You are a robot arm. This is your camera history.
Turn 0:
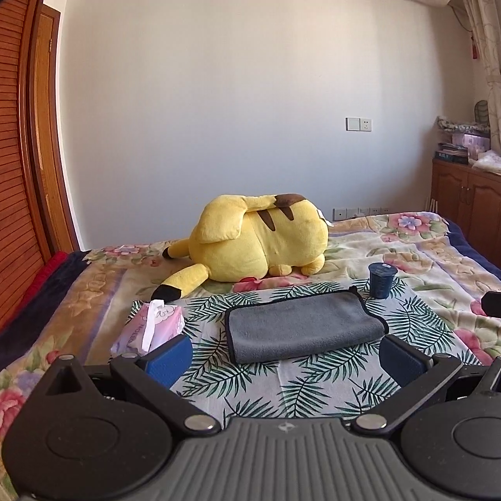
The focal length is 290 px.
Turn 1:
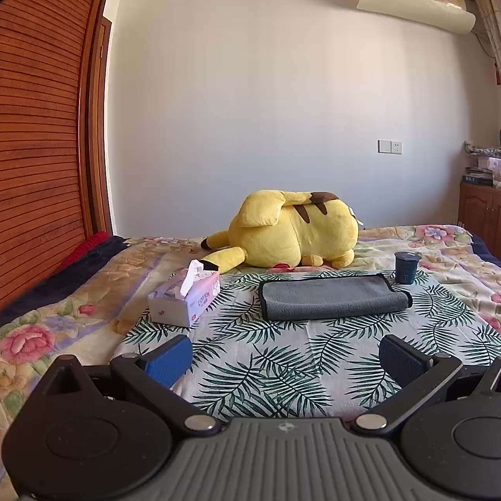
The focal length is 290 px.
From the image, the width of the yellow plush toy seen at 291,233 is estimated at 21 cm.
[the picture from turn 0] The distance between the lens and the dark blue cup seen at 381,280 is 61 cm.
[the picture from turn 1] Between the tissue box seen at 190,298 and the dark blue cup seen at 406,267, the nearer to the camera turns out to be the tissue box.
